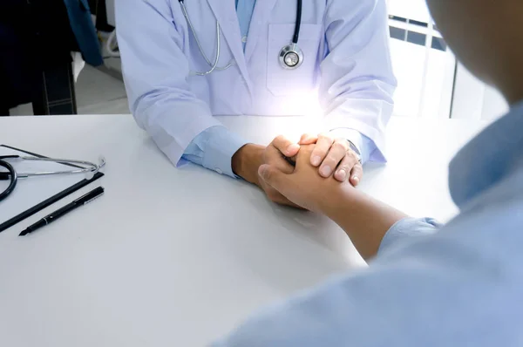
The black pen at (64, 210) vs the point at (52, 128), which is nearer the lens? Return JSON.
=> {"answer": "black pen at (64, 210)"}
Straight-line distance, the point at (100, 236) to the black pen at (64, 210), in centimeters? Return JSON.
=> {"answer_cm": 7.7}
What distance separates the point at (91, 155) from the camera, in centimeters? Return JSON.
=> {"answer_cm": 120.0}
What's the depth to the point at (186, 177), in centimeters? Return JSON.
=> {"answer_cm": 115.3}
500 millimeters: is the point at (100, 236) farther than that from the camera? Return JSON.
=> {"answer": true}
